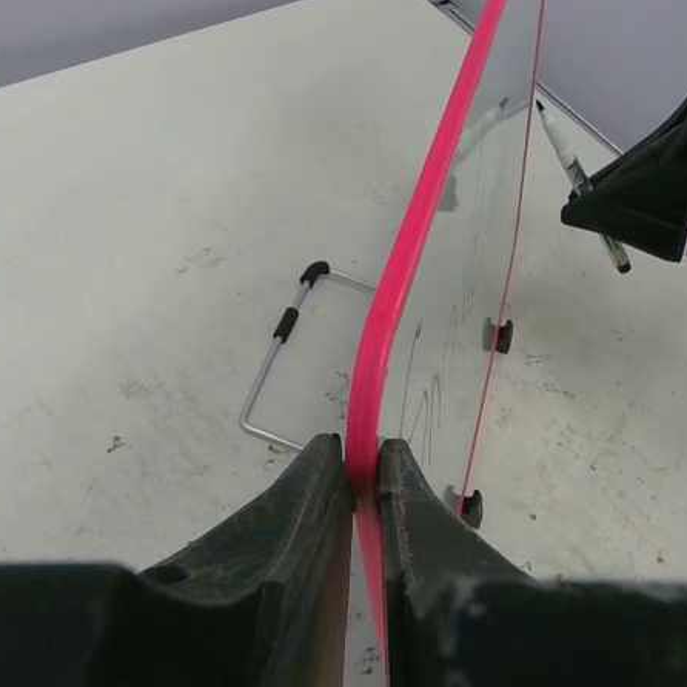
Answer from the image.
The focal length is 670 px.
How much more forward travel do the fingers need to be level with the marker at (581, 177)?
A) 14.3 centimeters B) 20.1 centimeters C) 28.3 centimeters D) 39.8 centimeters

C

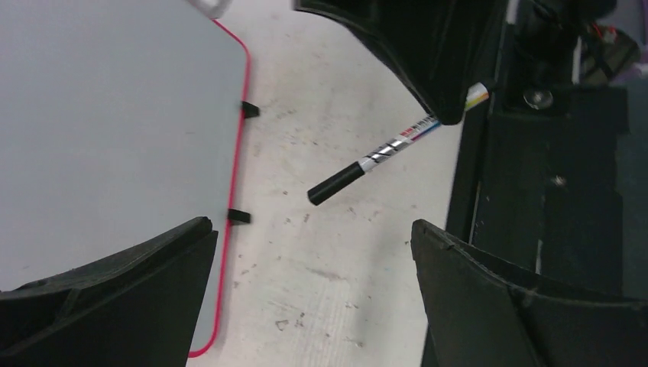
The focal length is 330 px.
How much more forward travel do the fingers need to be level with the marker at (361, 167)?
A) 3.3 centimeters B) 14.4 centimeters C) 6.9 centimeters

C

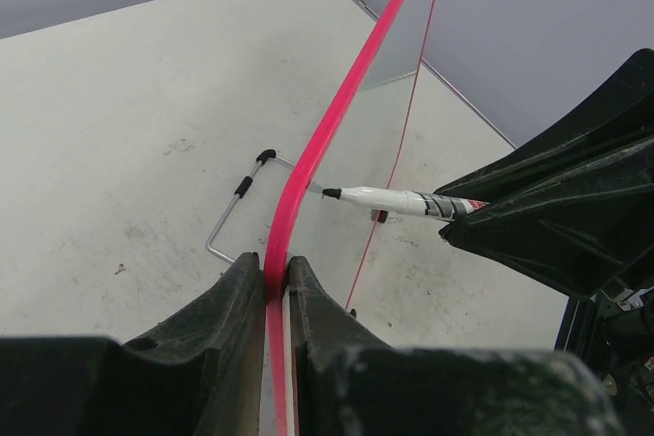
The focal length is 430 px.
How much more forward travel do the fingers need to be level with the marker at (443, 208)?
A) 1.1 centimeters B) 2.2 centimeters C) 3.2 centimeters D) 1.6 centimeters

C

